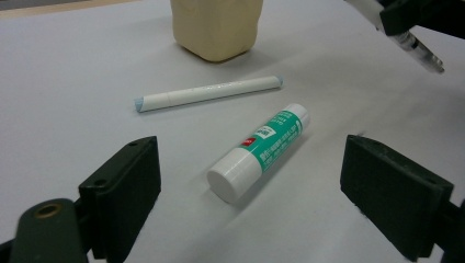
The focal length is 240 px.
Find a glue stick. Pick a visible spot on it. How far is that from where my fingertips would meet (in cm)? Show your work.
Where the fingertips would meet: pixel (252, 147), depth: about 11.4 cm
Glue stick: pixel (238, 170), depth: about 14.6 cm
Forward = object depth - fingertip depth = 14.6 - 11.4 = 3.2 cm
Right of the fingertips: about -0.6 cm
Down from the fingertips: about 1.6 cm
Distance = sqrt(forward^2 + right^2 + down^2) = sqrt(3.2^2 + (-0.6)^2 + 1.6^2) = 3.6 cm
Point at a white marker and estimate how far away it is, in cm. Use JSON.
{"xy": [177, 98], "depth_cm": 21.1}
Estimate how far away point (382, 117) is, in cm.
23.9
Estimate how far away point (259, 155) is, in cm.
15.6
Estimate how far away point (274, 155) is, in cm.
16.4
